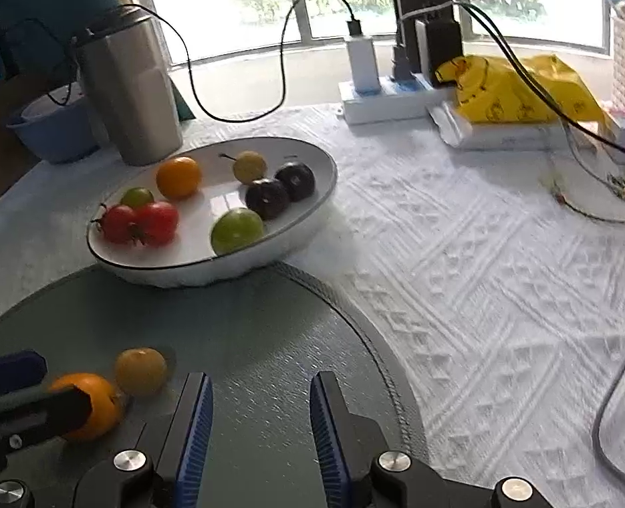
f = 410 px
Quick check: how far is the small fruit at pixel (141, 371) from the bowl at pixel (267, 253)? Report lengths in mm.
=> 89 millimetres
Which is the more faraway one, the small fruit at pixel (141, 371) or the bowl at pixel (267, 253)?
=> the bowl
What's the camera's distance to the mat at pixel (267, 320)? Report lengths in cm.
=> 21.1 centimetres
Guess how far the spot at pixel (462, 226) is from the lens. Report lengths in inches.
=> 9.8 inches
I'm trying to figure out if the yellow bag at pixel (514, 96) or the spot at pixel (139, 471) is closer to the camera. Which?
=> the spot at pixel (139, 471)
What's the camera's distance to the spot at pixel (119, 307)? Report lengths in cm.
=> 23.6 centimetres
